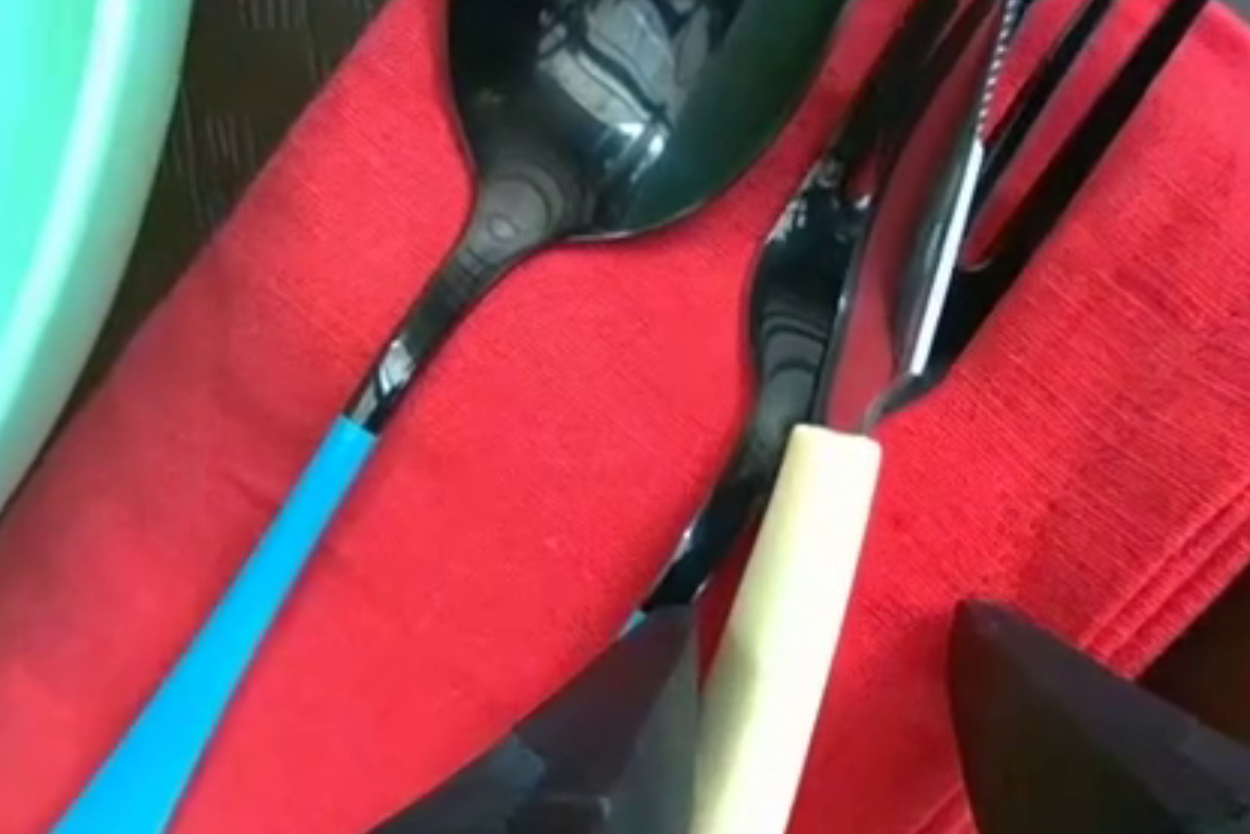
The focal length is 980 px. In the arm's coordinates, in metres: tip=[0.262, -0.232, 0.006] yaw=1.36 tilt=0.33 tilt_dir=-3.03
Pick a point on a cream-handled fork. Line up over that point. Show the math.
Cream-handled fork: at (757, 654)
Where the gripper would land: (823, 644)
Gap right in the image ~ -0.006 m
Gap up in the image ~ 0.001 m
Image right, in the arm's axes = (cos(yaw), sin(yaw)) = (cos(1.36), sin(1.36)) = (0.209, 0.978)
Image up, in the arm's axes = (-sin(yaw), cos(yaw)) = (-0.978, 0.209)
Move = gap right * image right + gap up * image up = -0.006 * (0.209, 0.978) + 0.001 * (-0.978, 0.209) = (-0.002, -0.006) m
New position = tip + move = (0.262, -0.232) + (-0.002, -0.006) = (0.260, -0.238) m
Length of the move = sqrt((-0.002)**2 + (-0.006)**2) = 0.006 m
Lined up before the move (within 0.02 m)? 0.006 < 0.02, so yes
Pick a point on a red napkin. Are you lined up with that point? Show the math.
Red napkin: at (501, 447)
Where the gripper would land: (823, 644)
Gap right in the image ~ -0.037 m
Gap up in the image ~ 0.022 m
Image right, in the arm's axes = (cos(yaw), sin(yaw)) = (cos(1.36), sin(1.36)) = (0.209, 0.978)
Image up, in the arm's axes = (-sin(yaw), cos(yaw)) = (-0.978, 0.209)
Move = gap right * image right + gap up * image up = -0.037 * (0.209, 0.978) + 0.022 * (-0.978, 0.209) = (-0.029, -0.032) m
New position = tip + move = (0.262, -0.232) + (-0.029, -0.032) = (0.233, -0.264) m
Length of the move = sqrt((-0.029)**2 + (-0.032)**2) = 0.043 m
Lined up (within 0.02 m)? 0.043 >= 0.02, so no
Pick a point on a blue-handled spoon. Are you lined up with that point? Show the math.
Blue-handled spoon: at (230, 654)
Where the gripper would land: (823, 644)
Gap right in the image ~ -0.071 m
Gap up in the image ~ -0.004 m
Image right, in the arm's axes = (cos(yaw), sin(yaw)) = (cos(1.36), sin(1.36)) = (0.209, 0.978)
Image up, in the arm's axes = (-sin(yaw), cos(yaw)) = (-0.978, 0.209)
Move = gap right * image right + gap up * image up = -0.071 * (0.209, 0.978) + (-0.004) * (-0.978, 0.209) = (-0.011, -0.070) m
New position = tip + move = (0.262, -0.232) + (-0.011, -0.070) = (0.251, -0.302) m
Length of the move = sqrt((-0.011)**2 + (-0.070)**2) = 0.071 m
Lined up (within 0.02 m)? 0.071 >= 0.02, so no
